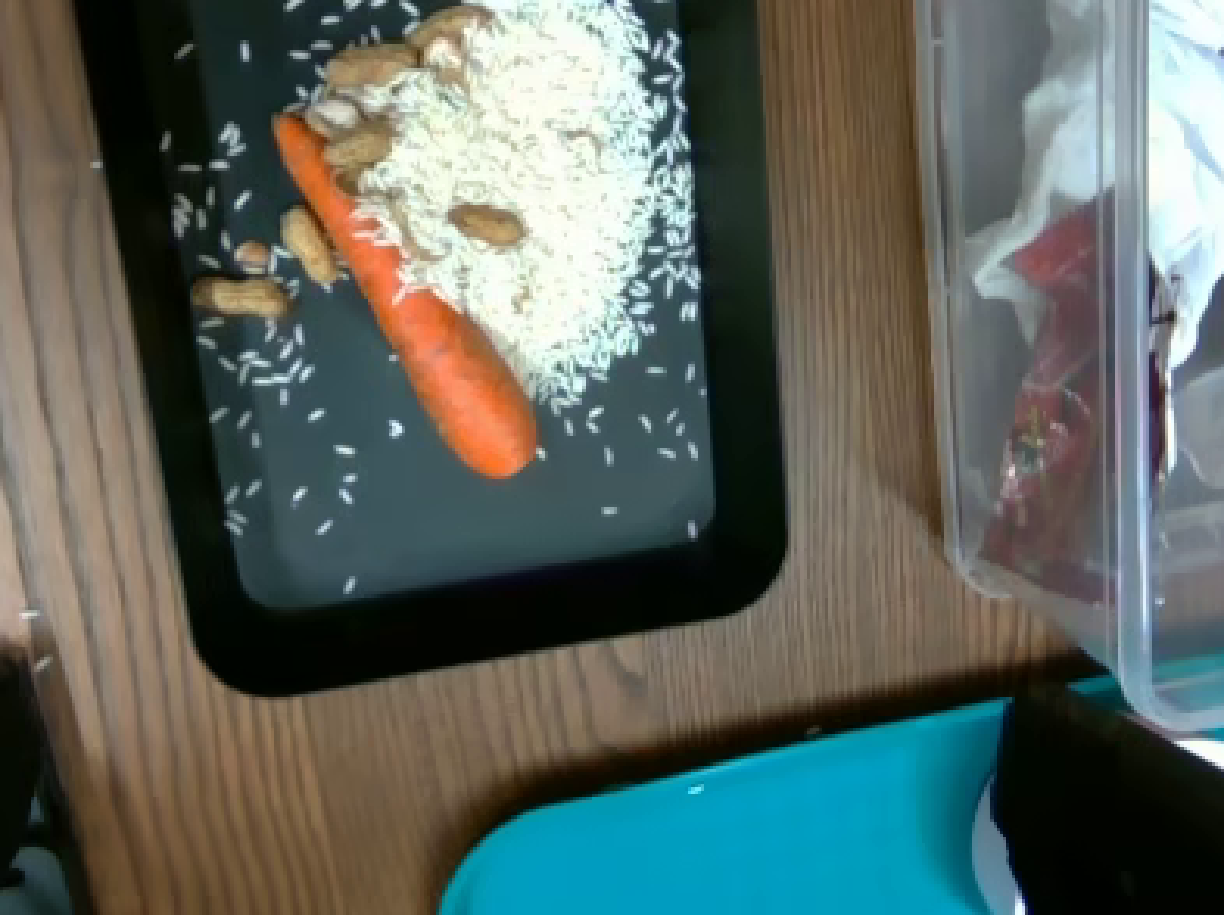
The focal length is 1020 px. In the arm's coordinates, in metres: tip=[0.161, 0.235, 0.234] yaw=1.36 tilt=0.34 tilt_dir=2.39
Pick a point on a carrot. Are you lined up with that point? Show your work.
Carrot: pixel (409, 331)
Where the gripper would land: (384, 349)
Offset right in the picture ≈ 0.007 m
Offset up in the picture ≈ 0.008 m
Picture right, in the arm's axes = (cos(yaw), sin(yaw)) = (cos(1.36), sin(1.36)) = (0.209, 0.978)
Picture up, in the arm's axes = (-sin(yaw), cos(yaw)) = (-0.978, 0.209)
Move = offset right × picture right + offset up × picture up = 0.007 × (0.209, 0.978) + 0.008 × (-0.978, 0.209) = (-0.006, 0.009) m
New position = tip + move = (0.161, 0.235) + (-0.006, 0.009) = (0.155, 0.244) m
Distance to move = √((-0.006)² + 0.009²) = 0.011 m
Lined up (within 0.02 m)? 0.011 < 0.02, so yes
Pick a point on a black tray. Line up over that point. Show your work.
Black tray: pixel (742, 269)
Where the gripper would land: (384, 349)
Offset right in the picture ≈ 0.120 m
Offset up in the picture ≈ 0.025 m
Picture right, in the arm's axes = (cos(yaw), sin(yaw)) = (cos(1.36), sin(1.36)) = (0.209, 0.978)
Picture up, in the arm's axes = (-sin(yaw), cos(yaw)) = (-0.978, 0.209)
Move = offset right × picture right + offset up × picture up = 0.120 × (0.209, 0.978) + 0.025 × (-0.978, 0.209) = (0.001, 0.123) m
New position = tip + move = (0.161, 0.235) + (0.001, 0.123) = (0.162, 0.358) m
Distance to move = √(0.001² + 0.123²) = 0.123 m
Already lined up (within 0.02 m)? 0.123 ≥ 0.02, so no
